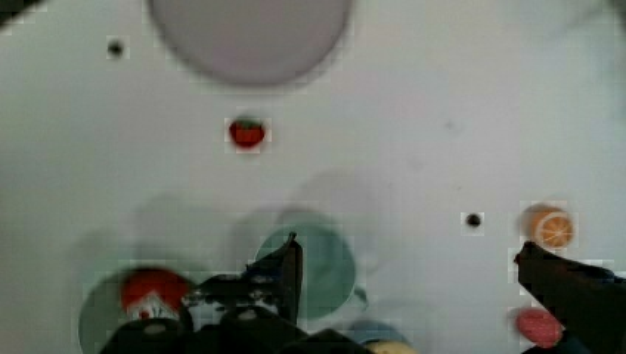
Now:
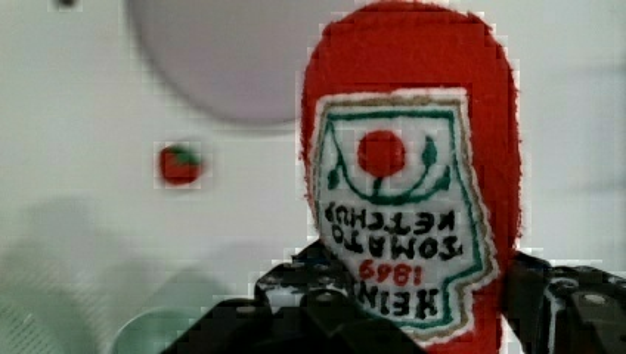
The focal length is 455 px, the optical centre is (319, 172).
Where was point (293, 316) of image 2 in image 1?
on the gripper
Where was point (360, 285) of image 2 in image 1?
moved
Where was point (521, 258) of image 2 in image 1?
on the gripper
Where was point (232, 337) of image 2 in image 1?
on the gripper
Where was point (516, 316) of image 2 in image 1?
on the gripper
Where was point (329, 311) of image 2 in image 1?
on the gripper
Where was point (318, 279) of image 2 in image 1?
on the gripper
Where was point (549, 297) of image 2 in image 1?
on the gripper
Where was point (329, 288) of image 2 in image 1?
on the gripper
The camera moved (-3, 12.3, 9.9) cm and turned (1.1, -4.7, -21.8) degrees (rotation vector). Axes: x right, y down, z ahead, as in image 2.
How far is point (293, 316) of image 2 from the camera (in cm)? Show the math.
Same point in image 1: it moves with the camera, so can't triangulate
Depth ≈ 11.1 cm
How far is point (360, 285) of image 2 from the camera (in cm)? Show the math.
Same point in image 1: it moved, so can't triangulate
Depth ≈ 13.0 cm
